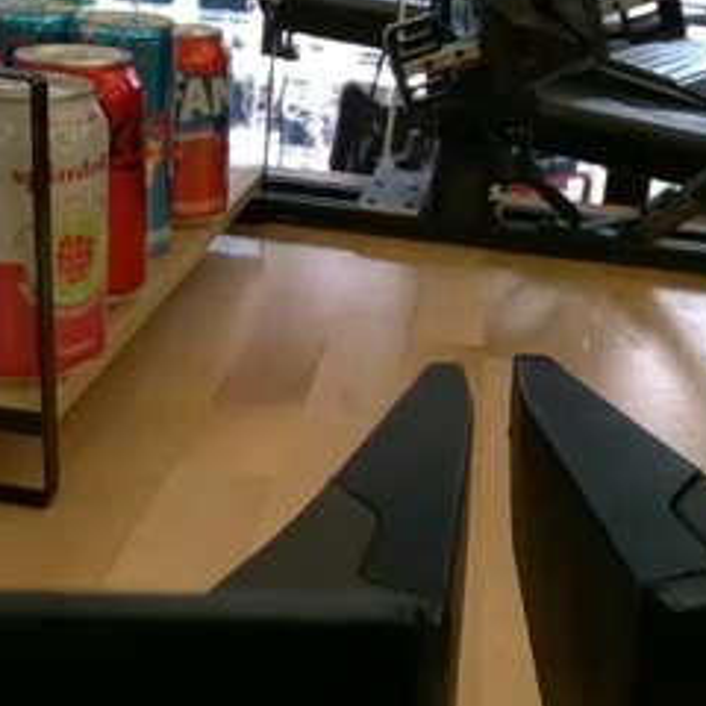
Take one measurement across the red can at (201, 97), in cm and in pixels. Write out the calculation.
Physical size ~ 12.1 cm
Edges: (201, 25), (201, 219)
Size in pixels = 219 - 25 = 194 px
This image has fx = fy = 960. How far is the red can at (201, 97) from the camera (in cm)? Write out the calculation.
Distance from the camera = focal length * physical size / size in pixels = 960 * 12.1 / 194 = 59.9 cm
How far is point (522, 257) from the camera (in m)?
0.742
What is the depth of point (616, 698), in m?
0.066
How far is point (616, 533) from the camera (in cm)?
6.6
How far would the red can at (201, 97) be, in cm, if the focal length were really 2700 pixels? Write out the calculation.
Distance from the camera = focal length * physical size / size in pixels = 2700 * 12.1 / 194 = 168.4 cm
